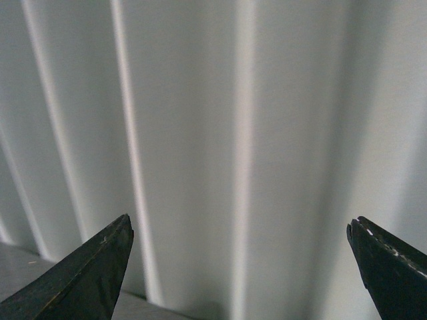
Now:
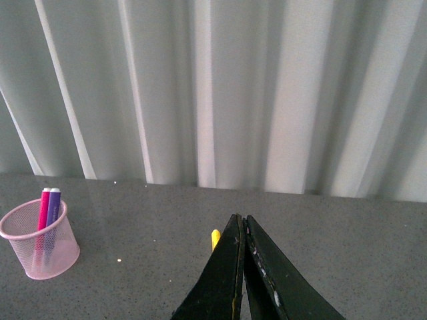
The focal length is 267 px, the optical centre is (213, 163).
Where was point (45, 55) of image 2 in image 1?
[126, 149]
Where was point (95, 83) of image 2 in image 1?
[182, 194]
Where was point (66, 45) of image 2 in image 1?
[149, 146]
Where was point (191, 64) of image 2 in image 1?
[340, 186]
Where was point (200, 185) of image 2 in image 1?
out of view
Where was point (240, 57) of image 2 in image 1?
out of view
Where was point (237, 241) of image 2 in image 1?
on the gripper
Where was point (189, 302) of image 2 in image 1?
on the gripper
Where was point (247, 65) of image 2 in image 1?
out of view
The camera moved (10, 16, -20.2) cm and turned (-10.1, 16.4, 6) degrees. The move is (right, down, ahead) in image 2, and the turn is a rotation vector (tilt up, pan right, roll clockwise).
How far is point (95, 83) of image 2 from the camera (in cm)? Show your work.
In image 1: (182, 194)
Lens distortion: small
Corrected for the turn = (182, 194) rotated by (10.1, -16.4, -6) degrees = (101, 155)
Shift in y = 155 − 83 = 72 px
Pixels from centre = 155 − 163 = -8 px
Depth = (focal length × move down − pixels from centre × move ahead) ÷ shift = (267 × 16 − (-8) × (-20.2)) ÷ 72 = (4272 − 161.6) ÷ 72 = 4110.4 ÷ 72 = 57.1 cm
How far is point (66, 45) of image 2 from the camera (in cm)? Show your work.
In image 1: (149, 146)
Lens distortion: small
Corrected for the turn = (149, 146) rotated by (10.1, -16.4, -6) degrees = (52, 105)
Shift in y = 105 − 45 = 60 px
Pixels from centre = 105 − 163 = -58 px
Depth = (focal length × move down − pixels from centre × move ahead) ÷ shift = (267 × 16 − (-58) × (-20.2)) ÷ 60 = (4272 − 1171.6) ÷ 60 = 3100.4 ÷ 60 = 51.7 cm
